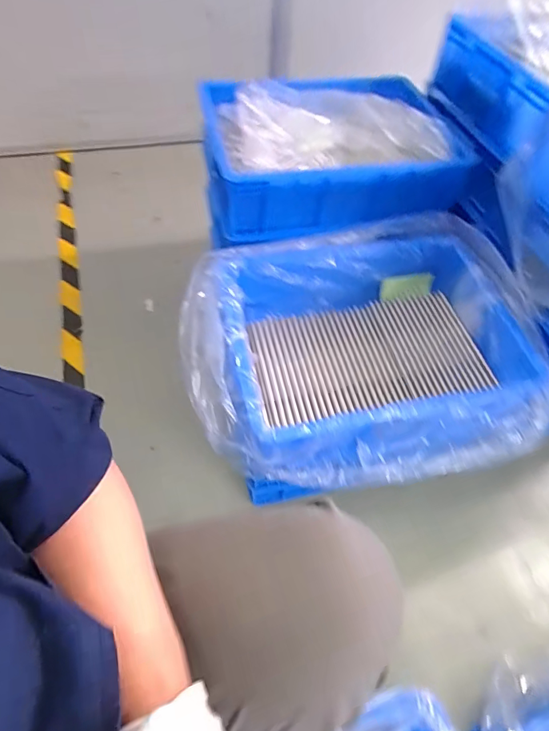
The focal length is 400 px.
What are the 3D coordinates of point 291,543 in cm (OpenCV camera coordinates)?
(1.4, 14.3, 32.3)

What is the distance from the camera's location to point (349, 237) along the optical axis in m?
0.67

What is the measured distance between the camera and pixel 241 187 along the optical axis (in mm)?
587

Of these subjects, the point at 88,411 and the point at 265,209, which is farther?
the point at 265,209

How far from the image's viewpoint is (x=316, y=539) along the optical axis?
12.72 inches

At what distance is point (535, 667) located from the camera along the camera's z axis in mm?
584

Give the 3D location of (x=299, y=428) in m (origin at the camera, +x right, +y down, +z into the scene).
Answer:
(0.028, 0.072, 0.464)

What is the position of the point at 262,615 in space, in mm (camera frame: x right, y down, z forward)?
(-9, 185, 298)

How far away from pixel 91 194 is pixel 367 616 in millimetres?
1317

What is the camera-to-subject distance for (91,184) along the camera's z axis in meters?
1.22

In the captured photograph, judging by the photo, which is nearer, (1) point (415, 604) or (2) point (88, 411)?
(2) point (88, 411)

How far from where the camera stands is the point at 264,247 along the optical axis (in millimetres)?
630

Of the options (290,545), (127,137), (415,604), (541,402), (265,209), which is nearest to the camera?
(290,545)

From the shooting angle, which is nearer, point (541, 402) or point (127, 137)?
point (541, 402)

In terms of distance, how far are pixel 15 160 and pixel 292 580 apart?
1523mm

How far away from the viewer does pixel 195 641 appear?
0.28 m

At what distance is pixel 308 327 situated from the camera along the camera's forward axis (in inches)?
24.65

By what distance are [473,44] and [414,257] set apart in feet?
1.17

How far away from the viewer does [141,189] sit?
125.0 cm

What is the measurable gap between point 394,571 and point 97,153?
1517mm

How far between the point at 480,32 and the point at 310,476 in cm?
74.7

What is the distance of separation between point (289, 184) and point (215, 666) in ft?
1.91

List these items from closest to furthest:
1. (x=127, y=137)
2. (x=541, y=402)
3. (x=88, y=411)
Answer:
(x=88, y=411) → (x=541, y=402) → (x=127, y=137)
